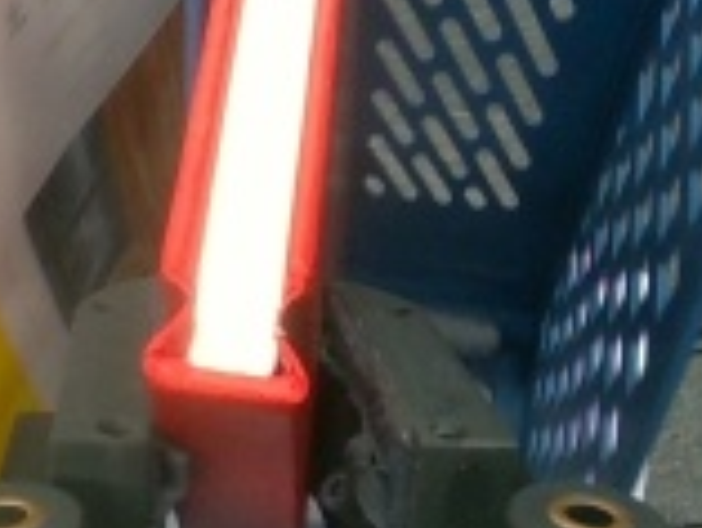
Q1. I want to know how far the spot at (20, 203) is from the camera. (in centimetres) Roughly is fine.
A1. About 18 centimetres.

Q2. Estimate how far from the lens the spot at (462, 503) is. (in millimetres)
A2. About 78 millimetres.

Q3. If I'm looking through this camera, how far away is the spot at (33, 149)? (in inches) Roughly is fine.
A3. About 7 inches.

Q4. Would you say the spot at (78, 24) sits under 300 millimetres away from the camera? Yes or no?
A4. Yes.

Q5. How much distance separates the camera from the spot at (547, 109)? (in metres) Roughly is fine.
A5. About 0.29 metres.

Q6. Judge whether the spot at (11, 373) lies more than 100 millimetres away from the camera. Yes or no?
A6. Yes.

